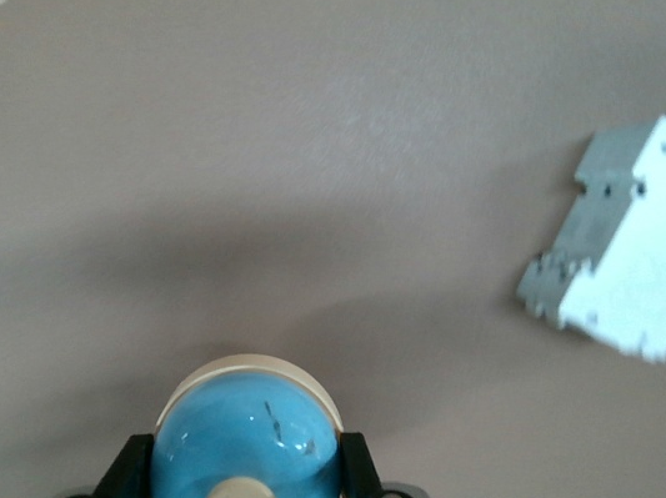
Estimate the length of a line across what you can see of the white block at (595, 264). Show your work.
Physical span: about 8.1 cm
Edges: (595, 135), (595, 340)
Span in the image = 340 - 135 = 205 px
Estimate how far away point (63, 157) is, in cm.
20.1
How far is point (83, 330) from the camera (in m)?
0.213
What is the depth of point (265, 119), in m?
0.195
